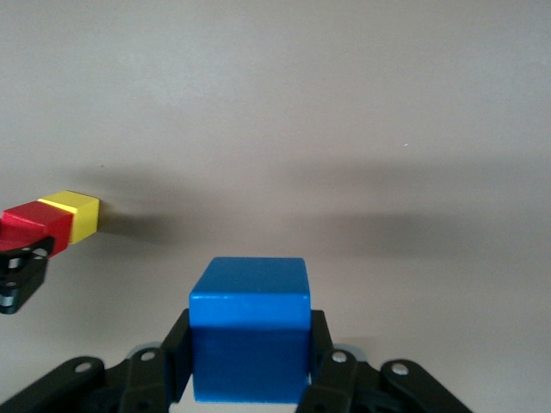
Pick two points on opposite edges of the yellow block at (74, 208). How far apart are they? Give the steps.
True size ≈ 6.5 cm
Endpoints: (62, 191), (92, 232)
Size in pixels = √((92 − 62)² + (232 − 191)²) = 51 px
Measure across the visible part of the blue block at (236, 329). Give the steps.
True size ≈ 4.7 cm
Endpoints: (191, 329), (309, 331)
Size in pixels = √((309 − 191)² + (331 − 329)²) = 118 px
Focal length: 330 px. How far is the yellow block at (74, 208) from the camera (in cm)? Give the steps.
Distance = focal length × true size / size in pixels = 330 × 6.5 / 51 = 42.1 cm
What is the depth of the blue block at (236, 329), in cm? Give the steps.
Distance = focal length × true size / size in pixels = 330 × 4.7 / 118 = 13.1 cm
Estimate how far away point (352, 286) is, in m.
0.46
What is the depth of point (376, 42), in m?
0.37
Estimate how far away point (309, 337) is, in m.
0.13
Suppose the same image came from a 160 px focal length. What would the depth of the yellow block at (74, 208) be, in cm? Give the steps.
Distance = focal length × true size / size in pixels = 160 × 6.5 / 51 = 20.4 cm
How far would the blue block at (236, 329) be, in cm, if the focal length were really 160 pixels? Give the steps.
Distance = focal length × true size / size in pixels = 160 × 4.7 / 118 = 6.4 cm
